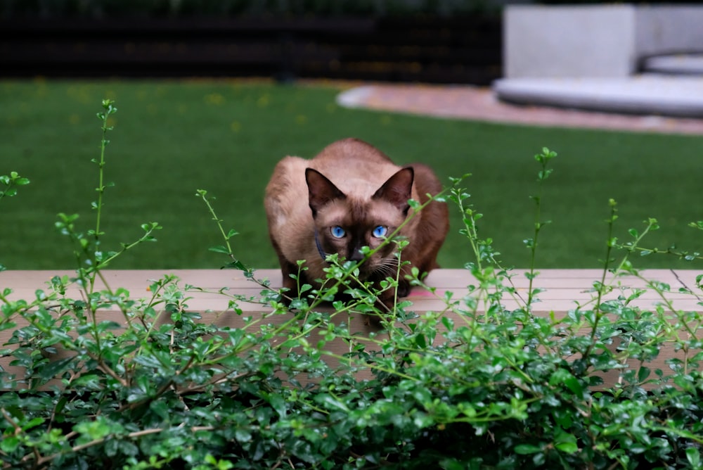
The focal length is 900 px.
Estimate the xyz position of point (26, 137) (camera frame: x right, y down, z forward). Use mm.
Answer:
(-3671, -1099, 10109)

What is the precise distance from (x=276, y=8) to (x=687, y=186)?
12.9 metres

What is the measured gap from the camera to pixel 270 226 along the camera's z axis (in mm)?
3488

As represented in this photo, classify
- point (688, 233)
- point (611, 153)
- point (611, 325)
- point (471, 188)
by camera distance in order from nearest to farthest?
point (611, 325) → point (688, 233) → point (471, 188) → point (611, 153)

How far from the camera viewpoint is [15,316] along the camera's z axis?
9.06 ft

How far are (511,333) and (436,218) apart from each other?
39.3 inches

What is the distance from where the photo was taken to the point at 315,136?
1020cm

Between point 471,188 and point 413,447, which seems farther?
point 471,188

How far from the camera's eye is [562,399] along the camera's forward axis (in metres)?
2.31

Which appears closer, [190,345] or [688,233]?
[190,345]

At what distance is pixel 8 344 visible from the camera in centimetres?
278

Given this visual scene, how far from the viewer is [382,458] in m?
2.48

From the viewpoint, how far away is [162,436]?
7.34ft

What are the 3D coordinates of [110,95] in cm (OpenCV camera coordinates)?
(-375, -217, 1389)

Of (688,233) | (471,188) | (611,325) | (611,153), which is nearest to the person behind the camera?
(611,325)

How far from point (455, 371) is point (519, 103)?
1130 centimetres

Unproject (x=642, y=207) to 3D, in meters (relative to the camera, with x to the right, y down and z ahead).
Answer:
(2.20, -0.21, 6.77)

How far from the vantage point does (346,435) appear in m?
2.31

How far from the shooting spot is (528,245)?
2494 mm

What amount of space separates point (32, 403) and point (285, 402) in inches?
26.5

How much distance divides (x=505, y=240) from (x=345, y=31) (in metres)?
12.6

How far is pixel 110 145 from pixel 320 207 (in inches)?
280

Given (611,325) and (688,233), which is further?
(688,233)
